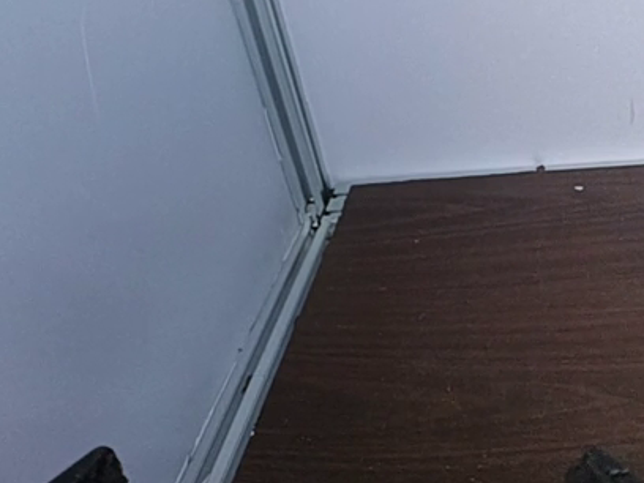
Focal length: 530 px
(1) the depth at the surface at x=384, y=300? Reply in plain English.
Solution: In this image, the depth of the surface at x=384, y=300 is roughly 35.5 cm.
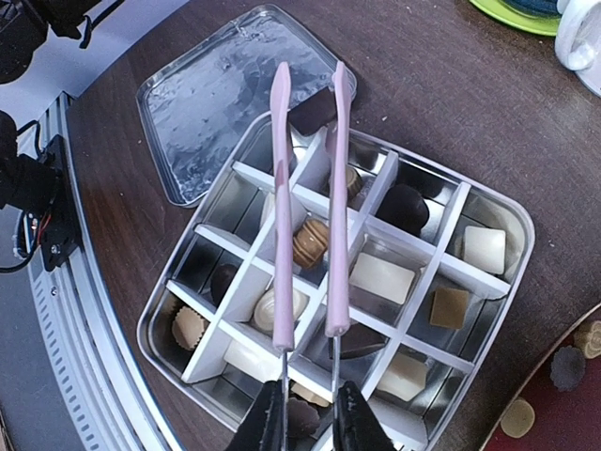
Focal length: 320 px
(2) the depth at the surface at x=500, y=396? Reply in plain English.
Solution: In this image, the depth of the surface at x=500, y=396 is roughly 16.2 cm.
